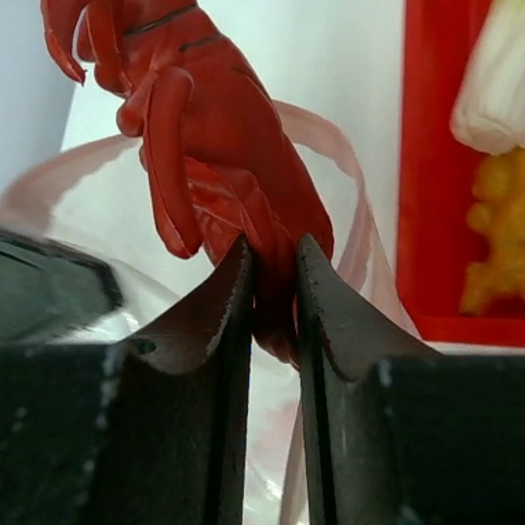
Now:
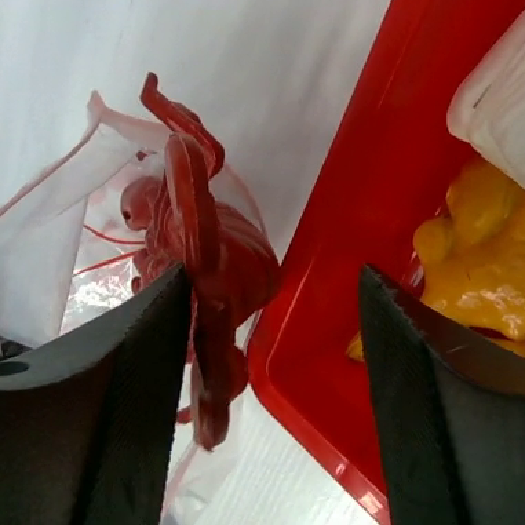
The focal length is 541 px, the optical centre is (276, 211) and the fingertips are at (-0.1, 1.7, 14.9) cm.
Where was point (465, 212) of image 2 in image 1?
[488, 187]
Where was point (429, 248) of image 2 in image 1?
[479, 219]
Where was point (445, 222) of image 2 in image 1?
[480, 202]
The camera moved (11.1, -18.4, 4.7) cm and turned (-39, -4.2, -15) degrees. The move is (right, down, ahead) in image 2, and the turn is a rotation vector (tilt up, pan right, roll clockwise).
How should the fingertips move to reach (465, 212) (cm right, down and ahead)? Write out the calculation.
Match in image 1: (488, 187)
Lens distortion: small
Without the rotation = (488, 187) rotated by (39, 4.2, 15) degrees = (663, -177)
Shift in y = -177 - 212 = -389 px
Pixels from centre = -177 - 211 = -388 px
Depth = (focal length × move down - pixels from centre × move ahead) / shift = (541 × (-18.4) - (-388) × 4.7) / (-389) = (-9954.4 - (-1823.6)) / (-389) = -8130.8 / (-389) = 20.9 cm
Right of the camera = (x - centre x) × depth / focal length = (465 - 276) × 20.9 / 541 = 7.3 cm
Down from the camera = (y - centre y) × depth / focal length = (212 - 211) × 20.9 / 541 = 0.0 cm
From the fingertips = (right, down, depth) - fingertips = (7.3, 0.0, 20.9) - (-0.1, 1.7, 14.9) = (7.4, -1.7, 6.0) cm
Would the fingertips close on that exact spot? no
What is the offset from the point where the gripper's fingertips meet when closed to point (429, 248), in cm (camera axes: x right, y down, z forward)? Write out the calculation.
Match in image 1: (479, 219)
Lens distortion: small
Without the rotation = (479, 219) rotated by (39, 4.2, 15) degrees = (625, -132)
Shift in y = -132 - 248 = -380 px
Pixels from centre = -132 - 211 = -343 px
Depth = (focal length × move down - pixels from centre × move ahead) / shift = (541 × (-18.4) - (-343) × 4.7) / (-380) = (-9954.4 - (-1612.1)) / (-380) = -8342.3 / (-380) = 22.0 cm
Right of the camera = (x - centre x) × depth / focal length = (429 - 276) × 22.0 / 541 = 6.2 cm
Down from the camera = (y - centre y) × depth / focal length = (248 - 211) × 22.0 / 541 = 1.5 cm
From the fingertips = (right, down, depth) - fingertips = (6.2, 1.5, 22.0) - (-0.1, 1.7, 14.9) = (6.3, -0.2, 7.1) cm
Would the fingertips close on that exact spot? no
